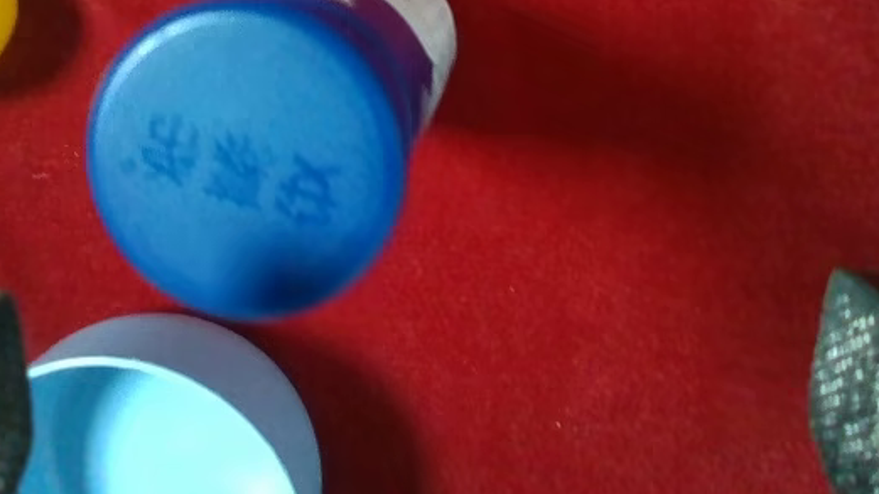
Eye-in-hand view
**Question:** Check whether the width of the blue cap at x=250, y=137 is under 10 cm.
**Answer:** yes

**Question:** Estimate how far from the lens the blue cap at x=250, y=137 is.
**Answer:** 15.3 cm

